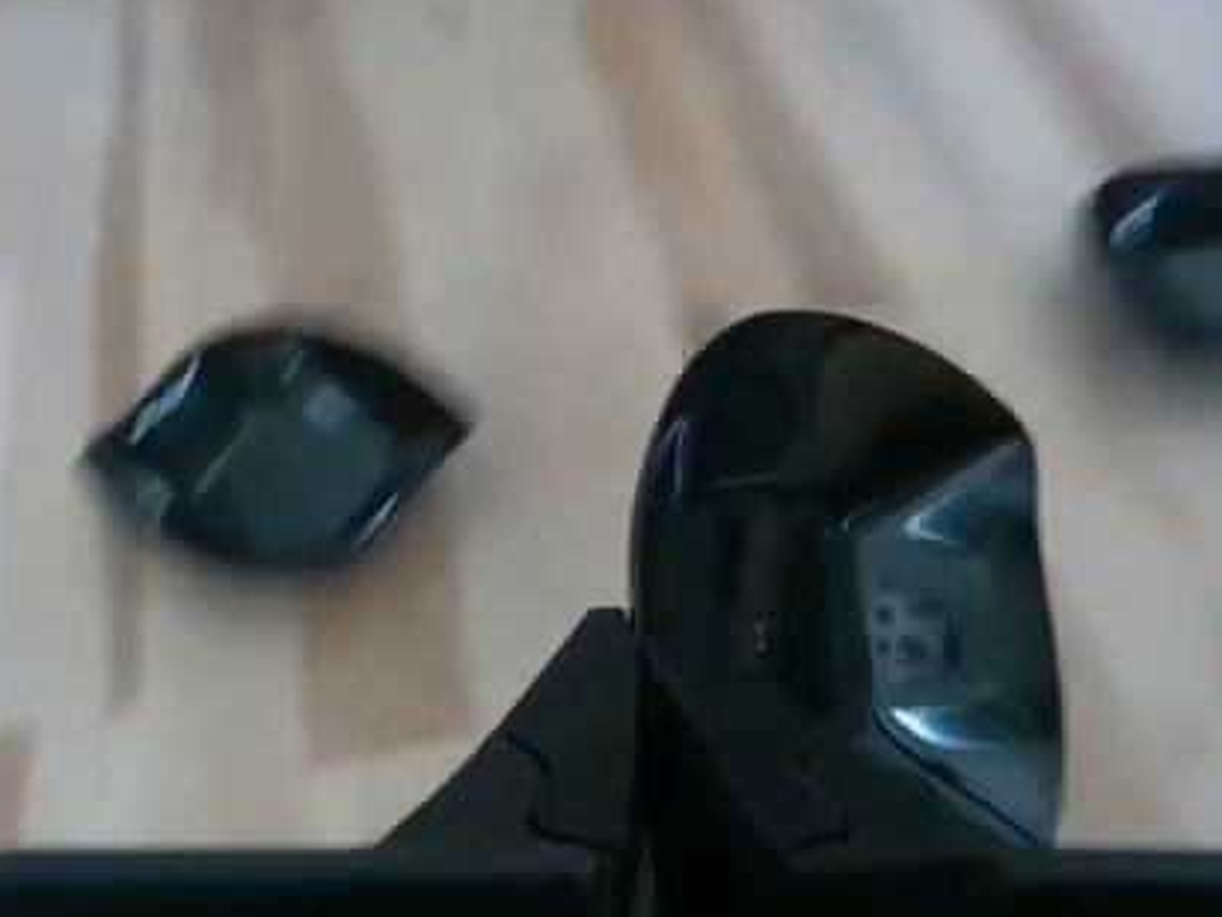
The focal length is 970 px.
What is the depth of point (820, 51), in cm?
38.0
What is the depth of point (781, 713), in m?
0.079
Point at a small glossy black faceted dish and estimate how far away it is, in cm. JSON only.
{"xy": [265, 461], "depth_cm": 27.2}
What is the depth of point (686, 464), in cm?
12.6
